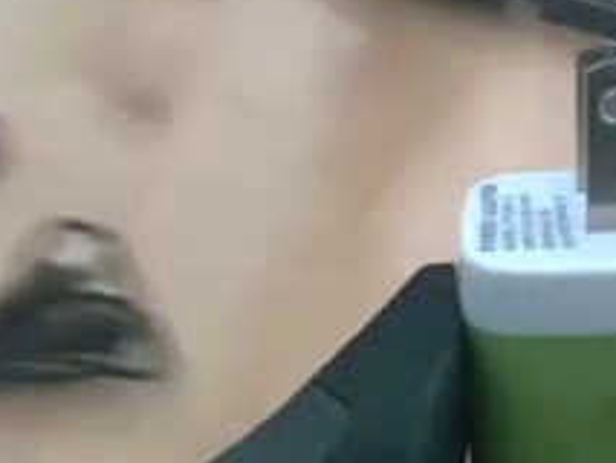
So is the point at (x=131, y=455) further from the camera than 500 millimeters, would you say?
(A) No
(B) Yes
(A)
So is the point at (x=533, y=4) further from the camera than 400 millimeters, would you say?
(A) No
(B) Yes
(B)
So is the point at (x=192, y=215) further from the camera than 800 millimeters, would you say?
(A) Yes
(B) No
(B)
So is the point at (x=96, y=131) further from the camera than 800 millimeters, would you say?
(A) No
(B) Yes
(A)
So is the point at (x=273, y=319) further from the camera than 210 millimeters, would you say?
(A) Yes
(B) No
(A)
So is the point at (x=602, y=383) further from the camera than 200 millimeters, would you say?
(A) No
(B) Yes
(A)
